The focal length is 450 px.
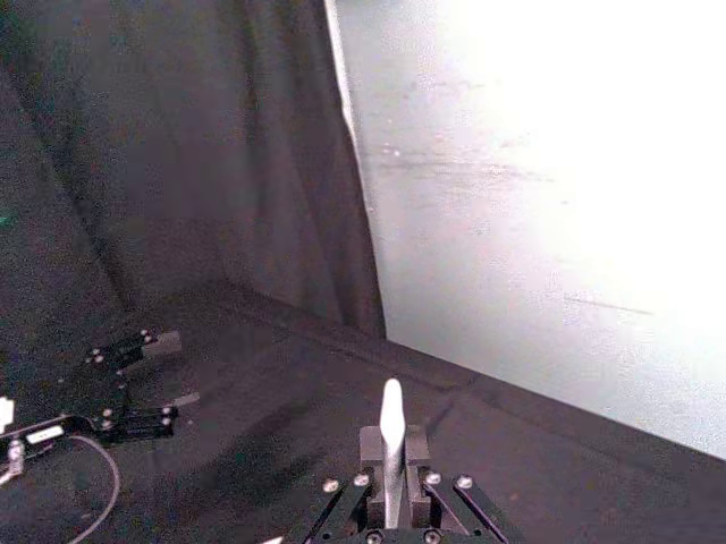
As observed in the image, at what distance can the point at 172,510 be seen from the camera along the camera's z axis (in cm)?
39.1

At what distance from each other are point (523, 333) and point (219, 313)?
21.12 inches

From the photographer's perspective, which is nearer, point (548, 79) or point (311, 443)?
point (311, 443)

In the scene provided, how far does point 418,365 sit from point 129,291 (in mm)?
588

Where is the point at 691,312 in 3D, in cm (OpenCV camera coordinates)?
(45.4, 5.5, 61.1)

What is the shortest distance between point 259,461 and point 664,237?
581mm

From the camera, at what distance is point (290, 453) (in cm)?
42.8

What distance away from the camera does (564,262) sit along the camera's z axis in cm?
70.5

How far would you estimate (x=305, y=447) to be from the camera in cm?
43.2

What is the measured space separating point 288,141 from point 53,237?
0.434 meters

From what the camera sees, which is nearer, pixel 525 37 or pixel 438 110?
pixel 525 37

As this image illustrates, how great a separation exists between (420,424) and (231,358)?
290 mm

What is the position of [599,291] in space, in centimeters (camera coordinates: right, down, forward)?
(36.6, 3.0, 68.5)

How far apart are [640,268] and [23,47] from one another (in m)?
0.934

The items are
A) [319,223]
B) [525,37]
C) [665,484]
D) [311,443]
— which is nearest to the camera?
[665,484]

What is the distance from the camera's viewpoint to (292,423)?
46.6 centimetres

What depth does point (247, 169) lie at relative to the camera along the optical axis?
2.820 ft

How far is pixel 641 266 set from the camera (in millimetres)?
630

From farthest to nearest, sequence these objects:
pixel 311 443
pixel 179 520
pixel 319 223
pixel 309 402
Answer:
pixel 319 223 → pixel 309 402 → pixel 311 443 → pixel 179 520

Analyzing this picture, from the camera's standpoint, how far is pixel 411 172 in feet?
2.756

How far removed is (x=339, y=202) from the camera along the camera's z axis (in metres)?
0.911

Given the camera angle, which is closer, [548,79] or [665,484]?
[665,484]

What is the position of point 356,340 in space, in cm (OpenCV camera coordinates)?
(-0.7, 8.9, 58.5)
